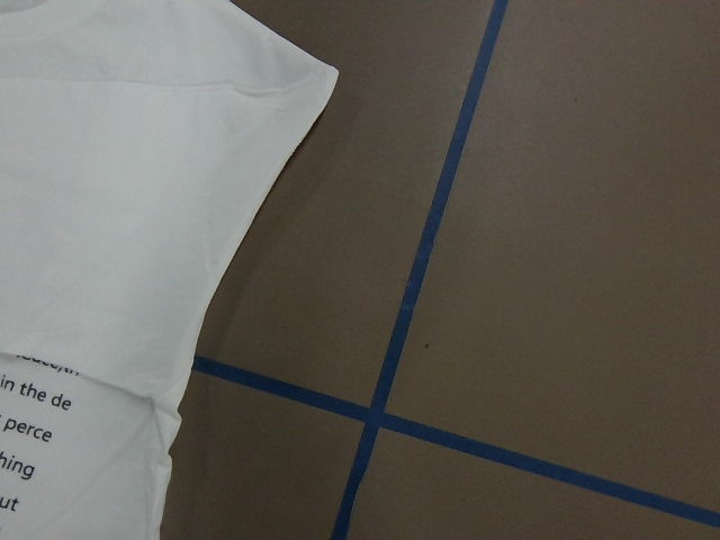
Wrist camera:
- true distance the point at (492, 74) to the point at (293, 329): 23.7cm
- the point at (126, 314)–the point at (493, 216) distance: 26.3cm
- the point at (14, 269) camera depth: 35.1cm
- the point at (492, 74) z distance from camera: 38.7cm
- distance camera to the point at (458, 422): 35.6cm
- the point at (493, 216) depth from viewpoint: 37.4cm
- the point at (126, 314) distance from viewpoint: 35.1cm
